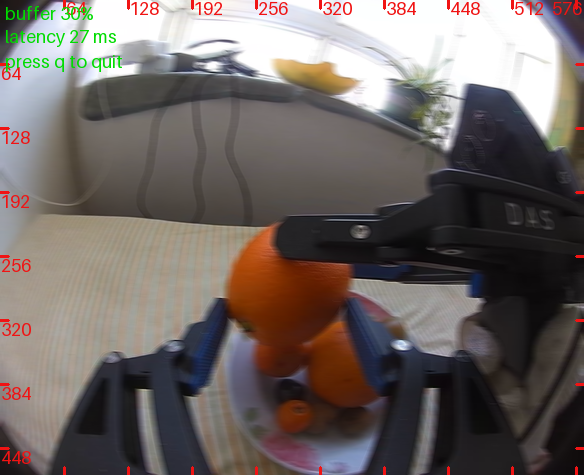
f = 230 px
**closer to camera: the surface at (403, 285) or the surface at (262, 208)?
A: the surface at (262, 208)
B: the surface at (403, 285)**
B: the surface at (403, 285)

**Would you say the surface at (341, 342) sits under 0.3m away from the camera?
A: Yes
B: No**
A: Yes

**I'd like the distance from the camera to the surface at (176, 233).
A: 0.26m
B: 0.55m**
A: 0.26m

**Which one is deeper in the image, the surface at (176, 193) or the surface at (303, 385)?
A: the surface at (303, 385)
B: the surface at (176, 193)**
B: the surface at (176, 193)

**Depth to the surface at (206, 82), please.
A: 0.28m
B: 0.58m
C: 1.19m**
A: 0.28m

